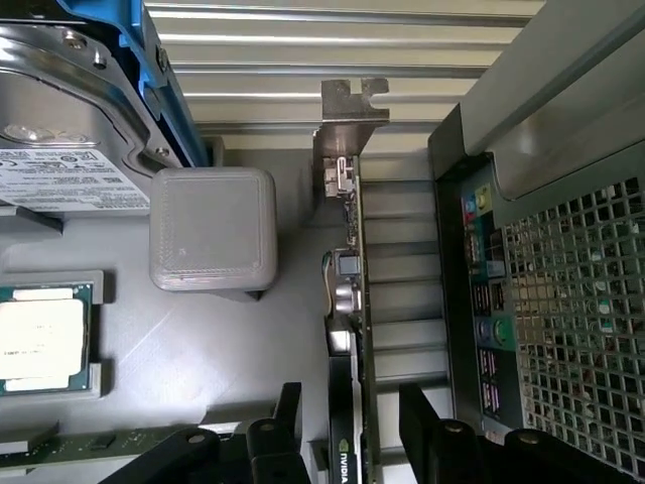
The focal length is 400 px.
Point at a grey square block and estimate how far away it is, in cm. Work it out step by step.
Position in the image: (211, 227)
Opposite edges: (149, 229), (276, 229)
Apparent size = 276 - 149 = 127 px
True size: about 2.8 cm
Distance = focal length * true size / apparent size = 400 * 2.8 / 127 = 8.8 cm
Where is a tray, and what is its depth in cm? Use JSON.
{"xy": [40, 337], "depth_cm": 19.3}
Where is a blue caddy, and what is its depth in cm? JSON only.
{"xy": [122, 15], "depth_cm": 8.4}
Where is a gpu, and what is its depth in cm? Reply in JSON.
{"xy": [355, 304], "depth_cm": 14.8}
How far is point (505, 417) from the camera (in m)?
0.195
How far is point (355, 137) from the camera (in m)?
0.124
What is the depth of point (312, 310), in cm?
22.6
